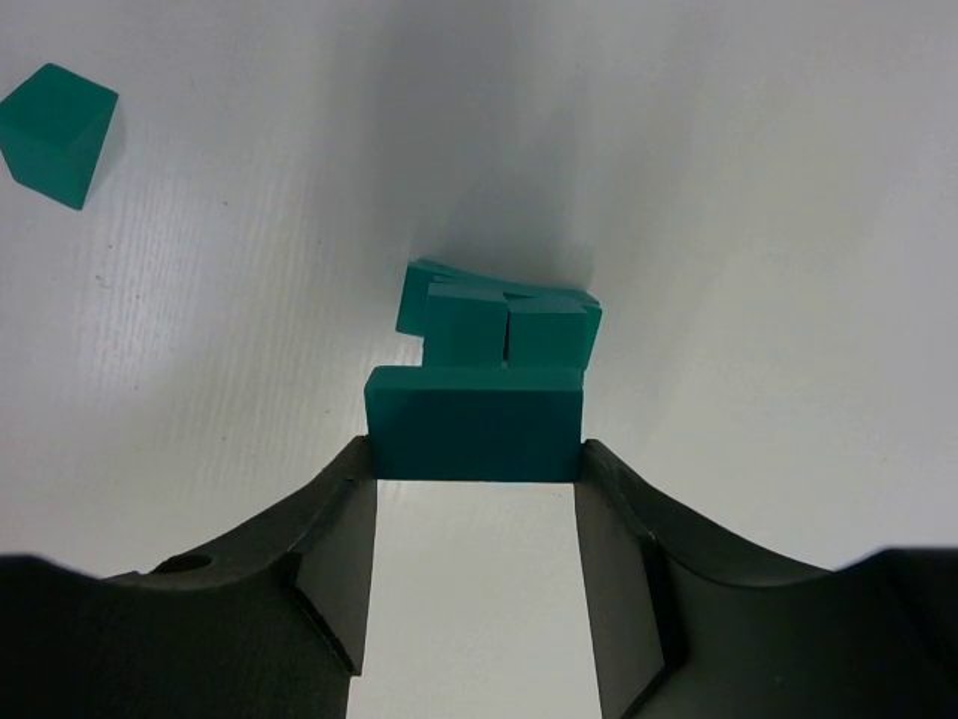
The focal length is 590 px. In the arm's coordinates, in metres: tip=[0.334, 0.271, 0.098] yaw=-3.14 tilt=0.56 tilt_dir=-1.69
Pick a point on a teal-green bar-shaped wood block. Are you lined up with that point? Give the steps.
Teal-green bar-shaped wood block: pixel (467, 315)
Where the gripper would land: (478, 452)
Gap right in the picture ≈ 0.000 m
Gap up in the picture ≈ 0.026 m
Picture right, in the arm's axes = (cos(yaw), sin(yaw)) = (cos(-3.14), sin(-3.14)) = (-1.000, -0.002)
Picture up, in the arm's axes = (-sin(yaw), cos(yaw)) = (0.002, -1.000)
Move = gap right · picture right + gap up · picture up = 0.000 · (-1.000, -0.002) + 0.026 · (0.002, -1.000) = (0.000, -0.026) m
Target = tip + move = (0.334, 0.271) + (0.000, -0.026) = (0.334, 0.245) m
Length of the move = √(0.000² + (-0.026)²) = 0.026 m
Lined up (within 0.02 m)? 0.026 ≥ 0.02, so no
